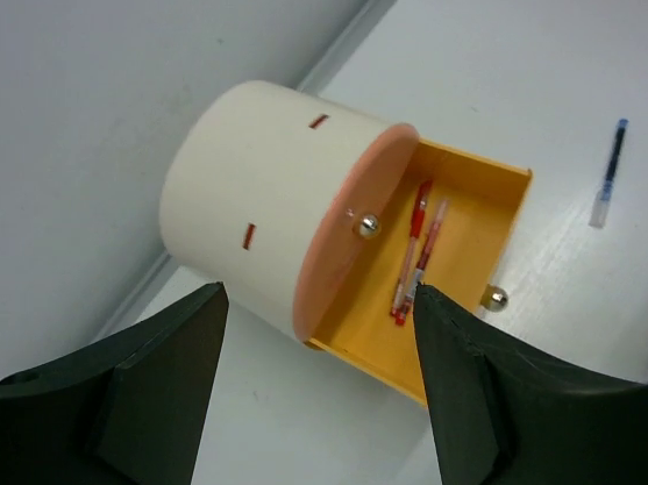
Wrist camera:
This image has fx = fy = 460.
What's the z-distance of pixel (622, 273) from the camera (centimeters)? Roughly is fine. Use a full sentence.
The depth at pixel (622, 273) is 49cm.

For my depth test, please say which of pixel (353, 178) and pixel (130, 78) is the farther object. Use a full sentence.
From the camera's viewpoint, the farther of pixel (353, 178) and pixel (130, 78) is pixel (130, 78).

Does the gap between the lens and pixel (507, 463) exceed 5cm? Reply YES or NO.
YES

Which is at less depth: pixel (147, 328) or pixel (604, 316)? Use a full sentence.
Measured from the camera, the closer of pixel (147, 328) and pixel (604, 316) is pixel (147, 328).

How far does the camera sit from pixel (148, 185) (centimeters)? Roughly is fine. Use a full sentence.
From the viewpoint of this photo, pixel (148, 185) is 64cm away.

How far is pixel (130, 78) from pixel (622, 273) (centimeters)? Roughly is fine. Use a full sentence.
A straight line from pixel (130, 78) to pixel (622, 273) would be 61cm long.

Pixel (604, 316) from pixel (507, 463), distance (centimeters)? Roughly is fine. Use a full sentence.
Going straight from pixel (604, 316) to pixel (507, 463) covers 50cm.

